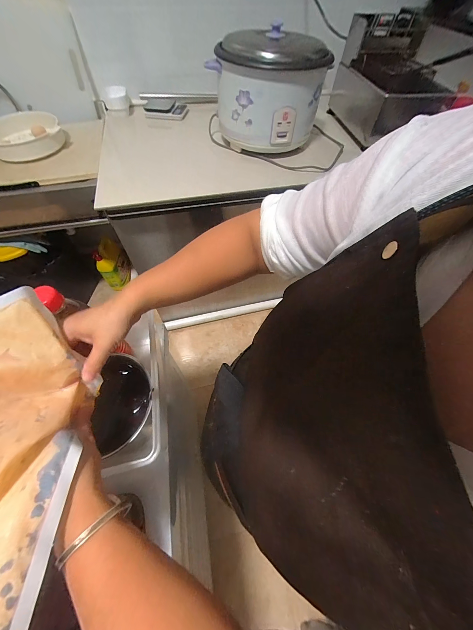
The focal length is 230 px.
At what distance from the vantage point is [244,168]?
3.016 ft

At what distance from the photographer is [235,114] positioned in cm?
79.4

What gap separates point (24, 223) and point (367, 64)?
4.728 feet

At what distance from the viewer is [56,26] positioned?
83.8cm

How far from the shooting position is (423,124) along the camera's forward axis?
170 mm

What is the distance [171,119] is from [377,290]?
1.266 m

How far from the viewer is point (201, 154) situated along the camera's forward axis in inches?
39.17

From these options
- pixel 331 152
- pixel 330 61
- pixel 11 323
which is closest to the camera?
pixel 11 323

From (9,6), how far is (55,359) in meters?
1.304

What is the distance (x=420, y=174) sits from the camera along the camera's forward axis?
15.8cm

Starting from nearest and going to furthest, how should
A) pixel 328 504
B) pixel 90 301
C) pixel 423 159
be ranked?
pixel 328 504 → pixel 423 159 → pixel 90 301

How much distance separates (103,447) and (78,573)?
43.6cm

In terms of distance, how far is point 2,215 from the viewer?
0.886 m

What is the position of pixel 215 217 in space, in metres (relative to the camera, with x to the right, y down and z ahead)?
(-0.076, -0.354, 0.841)

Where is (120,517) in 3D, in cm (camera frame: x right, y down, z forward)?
(-10.0, 17.5, 20.0)

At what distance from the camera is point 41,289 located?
277 millimetres

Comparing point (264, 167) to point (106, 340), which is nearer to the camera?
point (106, 340)

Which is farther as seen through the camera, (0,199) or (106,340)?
(0,199)

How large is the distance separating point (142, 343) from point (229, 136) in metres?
0.836

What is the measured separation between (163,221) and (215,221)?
184mm

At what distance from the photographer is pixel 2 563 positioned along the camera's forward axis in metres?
0.157

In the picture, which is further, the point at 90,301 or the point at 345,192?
the point at 90,301

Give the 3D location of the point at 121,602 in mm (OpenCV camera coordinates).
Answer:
(-80, 200, 161)
